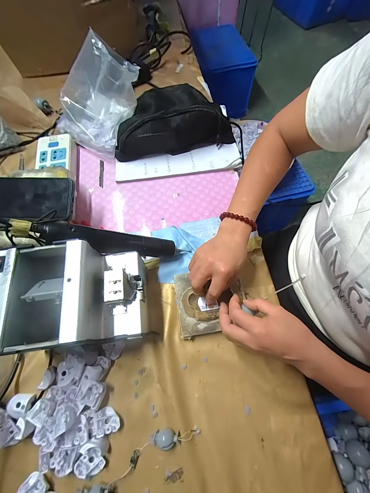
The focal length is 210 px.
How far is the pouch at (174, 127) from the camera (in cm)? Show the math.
Edges: (116, 139), (230, 122)
Real size ~ 26.8 cm
Apparent size = sqrt((230 - 116)**2 + (139 - 122)**2) = 115 px
Depth = focal length * real size / apparent size = 210 * 26.8 / 115 = 48.9 cm
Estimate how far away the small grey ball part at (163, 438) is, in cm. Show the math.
Edges: (150, 439), (179, 439)
Real size ~ 4.0 cm
Apparent size = 179 - 150 = 29 px
Depth = focal length * real size / apparent size = 210 * 4.0 / 29 = 29.0 cm
